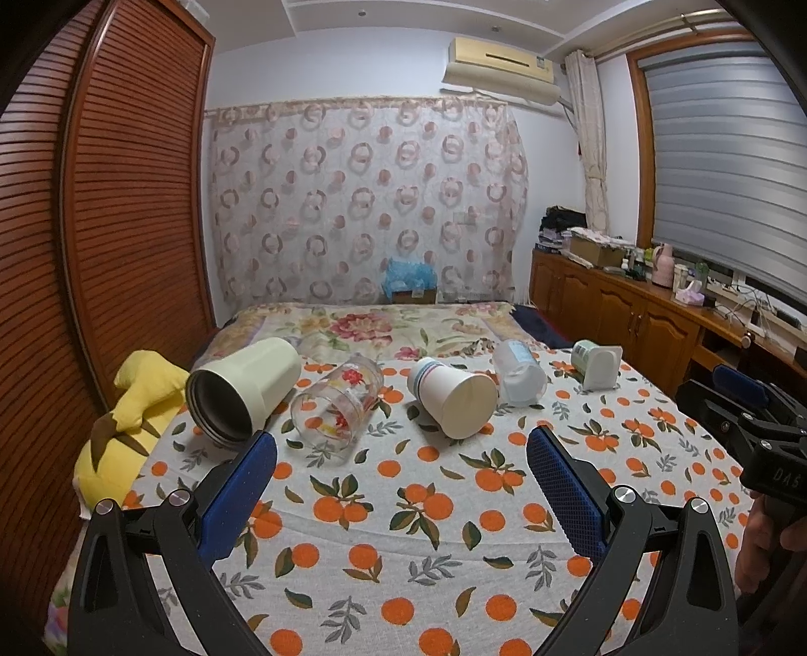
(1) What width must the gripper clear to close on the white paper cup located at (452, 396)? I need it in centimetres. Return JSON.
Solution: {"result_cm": 5.7}
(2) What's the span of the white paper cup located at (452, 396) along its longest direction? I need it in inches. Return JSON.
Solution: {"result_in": 3.9}
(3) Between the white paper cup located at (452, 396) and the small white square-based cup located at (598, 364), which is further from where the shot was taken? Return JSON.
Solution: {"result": "small white square-based cup"}
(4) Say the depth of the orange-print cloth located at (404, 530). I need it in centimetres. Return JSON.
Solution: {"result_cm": 20.6}
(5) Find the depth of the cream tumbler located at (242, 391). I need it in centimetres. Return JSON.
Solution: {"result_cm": 24.9}
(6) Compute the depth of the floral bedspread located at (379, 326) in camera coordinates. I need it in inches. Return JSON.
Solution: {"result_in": 52.0}
